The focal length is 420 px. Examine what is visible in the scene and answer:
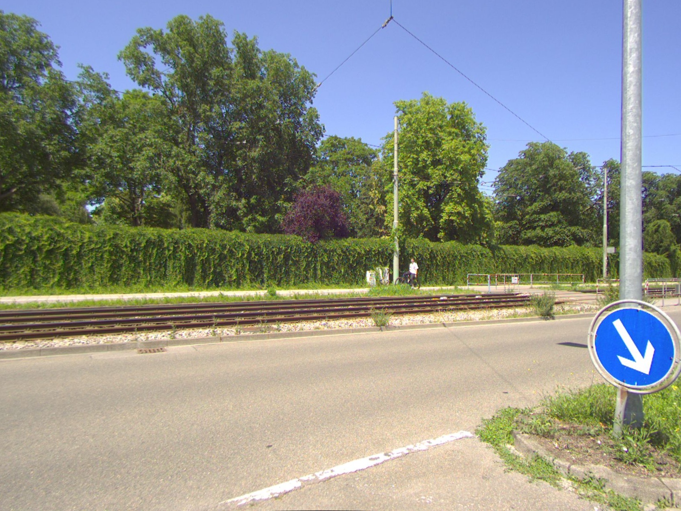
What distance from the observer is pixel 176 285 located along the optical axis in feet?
63.7

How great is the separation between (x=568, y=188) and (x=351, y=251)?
92.5 ft

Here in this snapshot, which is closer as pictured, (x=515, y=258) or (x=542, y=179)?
(x=515, y=258)

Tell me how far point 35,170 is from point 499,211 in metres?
47.3

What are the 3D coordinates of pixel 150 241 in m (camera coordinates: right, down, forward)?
(-8.82, -0.63, 19.13)

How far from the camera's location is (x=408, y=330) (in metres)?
9.68

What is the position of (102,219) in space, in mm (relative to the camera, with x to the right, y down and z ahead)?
(-12797, -1878, 22077)

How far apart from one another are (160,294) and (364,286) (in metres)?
9.59

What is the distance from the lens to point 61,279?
17118mm

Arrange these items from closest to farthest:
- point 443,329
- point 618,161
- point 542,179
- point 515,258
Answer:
point 443,329
point 515,258
point 618,161
point 542,179

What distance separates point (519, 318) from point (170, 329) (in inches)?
360

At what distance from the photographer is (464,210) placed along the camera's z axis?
101 ft

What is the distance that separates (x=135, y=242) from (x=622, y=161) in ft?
143

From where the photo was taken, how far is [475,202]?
37.4m

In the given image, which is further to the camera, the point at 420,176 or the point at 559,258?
the point at 559,258

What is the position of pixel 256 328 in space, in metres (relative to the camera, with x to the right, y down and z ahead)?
(-1.85, 1.54, 9.14)

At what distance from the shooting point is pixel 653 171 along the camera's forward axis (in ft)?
194

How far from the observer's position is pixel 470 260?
3127cm

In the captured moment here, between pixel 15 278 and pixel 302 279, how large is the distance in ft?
42.8

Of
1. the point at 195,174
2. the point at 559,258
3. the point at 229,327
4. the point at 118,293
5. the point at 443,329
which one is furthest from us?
the point at 559,258

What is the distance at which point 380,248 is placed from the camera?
26691 millimetres

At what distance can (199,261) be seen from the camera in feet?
66.8

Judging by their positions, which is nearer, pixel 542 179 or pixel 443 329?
pixel 443 329
